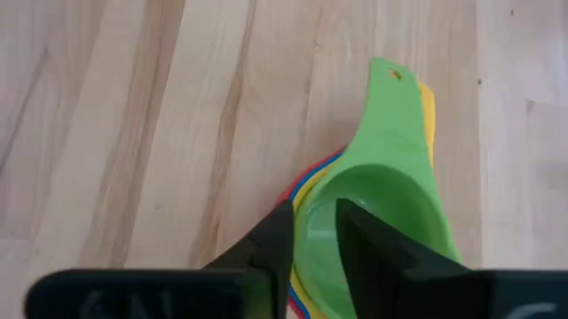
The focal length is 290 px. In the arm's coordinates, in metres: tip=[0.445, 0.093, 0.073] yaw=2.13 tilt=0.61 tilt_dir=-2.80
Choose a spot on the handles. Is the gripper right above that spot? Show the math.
Handles: at (312, 208)
Going straight down, the gripper lands at: (310, 210)
Gap right in the image ≈ 0.003 m
Gap up in the image ≈ 0.001 m
Image right, in the arm's axes = (cos(yaw), sin(yaw)) = (cos(2.13), sin(2.13)) = (-0.531, 0.848)
Image up, in the arm's axes = (-sin(yaw), cos(yaw)) = (-0.848, -0.531)
Move = gap right × image right + gap up × image up = 0.003 × (-0.531, 0.848) + 0.001 × (-0.848, -0.531) = (-0.002, 0.002) m
New position = tip + move = (0.445, 0.093) + (-0.002, 0.002) = (0.443, 0.095) m
Length of the move = √((-0.002)² + 0.002²) = 0.003 m
Lined up (within 0.02 m)? 0.003 < 0.02, so yes
